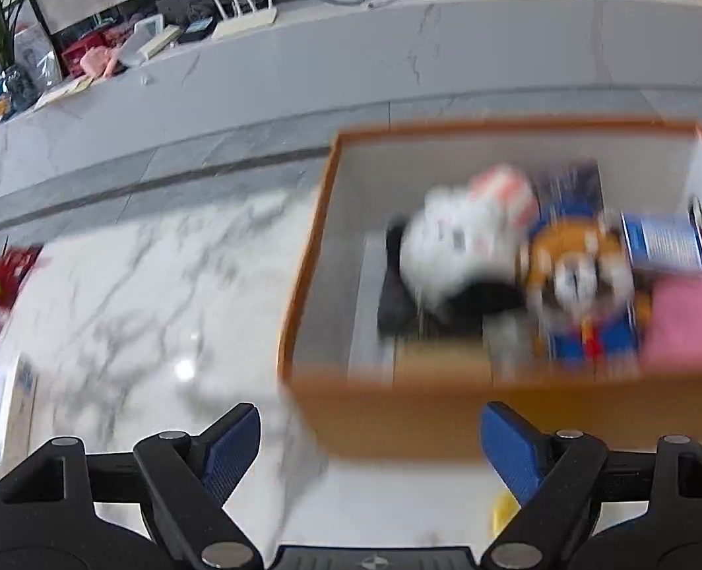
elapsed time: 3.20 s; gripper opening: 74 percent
Question: Relative to pixel [452, 501], how far back does pixel [159, 92] sit? Use a full sentence.
Answer: The depth gap between pixel [452, 501] and the farther pixel [159, 92] is 110.0cm.

Question: How far back from the lens is the white marble table at [120, 284]? Use a full sentence.
Answer: The z-distance from the camera to the white marble table at [120, 284] is 48.7cm.

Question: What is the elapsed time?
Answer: The elapsed time is 3.20 s.

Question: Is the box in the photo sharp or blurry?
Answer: Blurry, as if from motion

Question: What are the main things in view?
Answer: In view are an open box holding a white plush toy, an orange and blue toy and other items, a marble surface, and a black gripper with blue pads.

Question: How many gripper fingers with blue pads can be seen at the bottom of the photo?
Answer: There are two gripper fingers with blue pads.

Question: The white marble table at [120, 284] and pixel [179, 378]: distance? Use a full sentence.
Answer: From the white marble table at [120, 284] to pixel [179, 378] it is 16.1cm.

